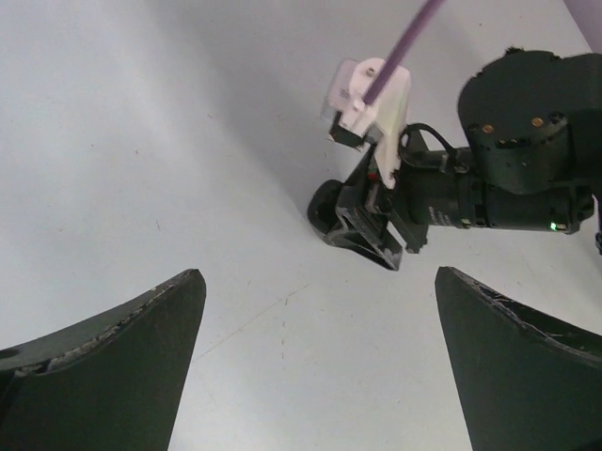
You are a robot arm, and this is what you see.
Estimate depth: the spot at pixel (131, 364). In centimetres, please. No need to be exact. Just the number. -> 10
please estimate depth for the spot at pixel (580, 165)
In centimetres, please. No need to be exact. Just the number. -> 21
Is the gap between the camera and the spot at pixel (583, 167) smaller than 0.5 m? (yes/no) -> Yes
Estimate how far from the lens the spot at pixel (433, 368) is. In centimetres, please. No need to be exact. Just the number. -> 40
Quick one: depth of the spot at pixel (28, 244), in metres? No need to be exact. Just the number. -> 0.30
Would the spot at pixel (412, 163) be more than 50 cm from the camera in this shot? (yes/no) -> No
